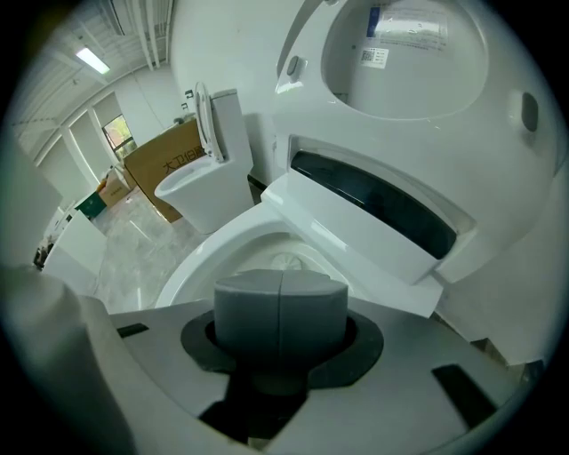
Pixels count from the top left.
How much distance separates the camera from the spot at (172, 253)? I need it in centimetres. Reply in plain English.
The estimated depth of the spot at (172, 253) from the camera is 76.4 centimetres.
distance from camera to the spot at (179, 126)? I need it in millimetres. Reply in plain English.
Along the camera's viewing axis, the spot at (179, 126) is 656 millimetres out.
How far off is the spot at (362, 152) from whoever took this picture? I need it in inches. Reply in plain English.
Relative to the camera, the spot at (362, 152) sits at a depth of 5.7 inches.
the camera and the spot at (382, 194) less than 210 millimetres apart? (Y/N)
Y
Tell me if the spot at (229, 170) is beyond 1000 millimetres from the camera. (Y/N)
N
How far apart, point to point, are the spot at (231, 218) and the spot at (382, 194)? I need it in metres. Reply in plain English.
The vector from the spot at (231, 218) to the spot at (382, 194) has a length of 0.876 metres.
